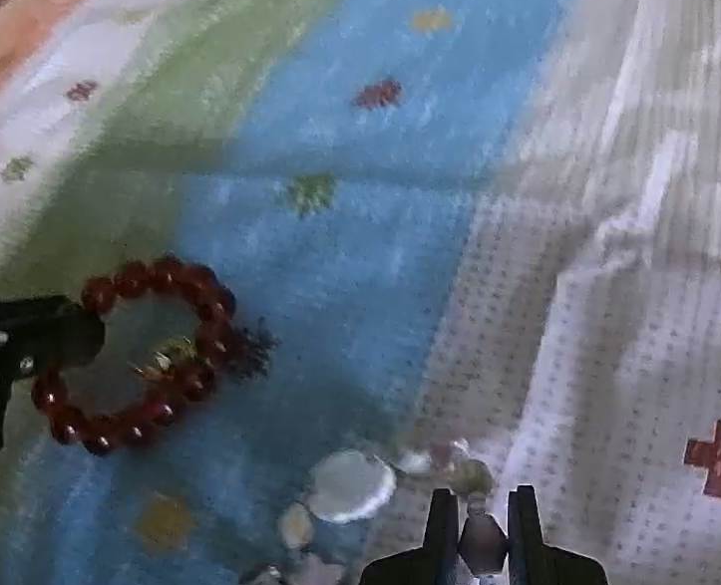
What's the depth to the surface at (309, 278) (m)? 0.192 metres
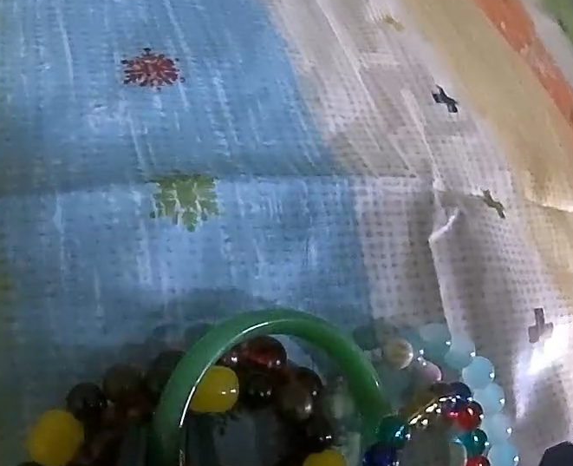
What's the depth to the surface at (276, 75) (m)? 0.203 metres
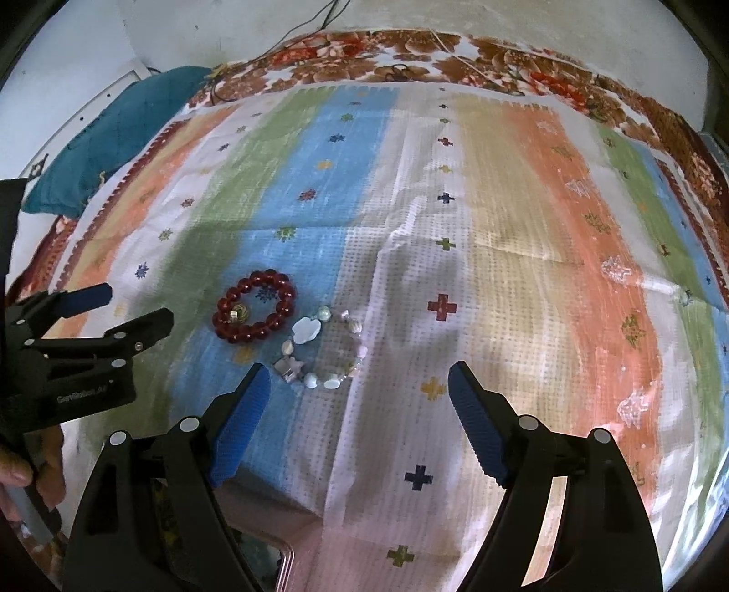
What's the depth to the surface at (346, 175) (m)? 0.283 metres
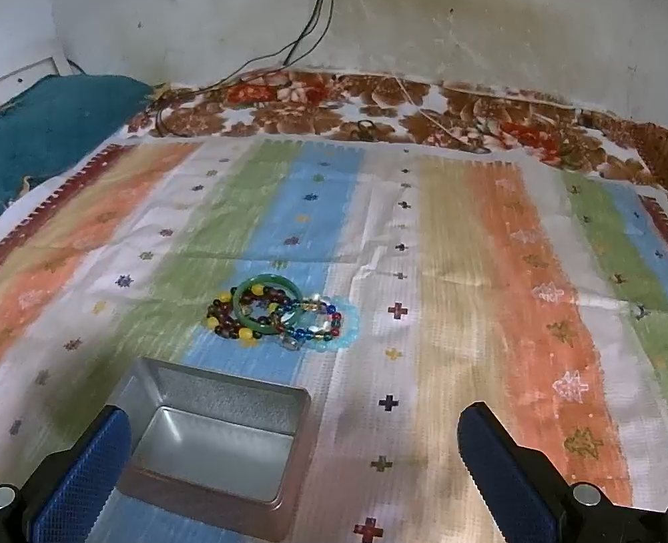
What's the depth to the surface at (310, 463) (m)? 0.287 metres
